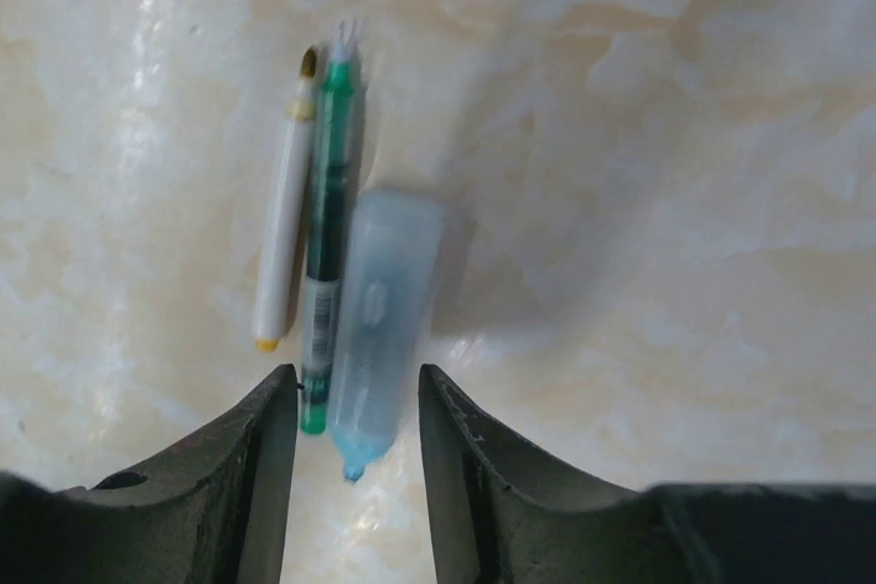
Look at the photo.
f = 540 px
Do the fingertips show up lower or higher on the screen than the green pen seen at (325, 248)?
Lower.

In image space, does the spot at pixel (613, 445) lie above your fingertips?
Nope.

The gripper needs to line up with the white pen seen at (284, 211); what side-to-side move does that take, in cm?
2.1 cm to the left.

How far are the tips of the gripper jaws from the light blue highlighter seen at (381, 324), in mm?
16 mm.

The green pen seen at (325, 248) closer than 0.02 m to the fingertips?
Nope.

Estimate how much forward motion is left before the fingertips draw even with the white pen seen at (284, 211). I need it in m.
0.037 m.

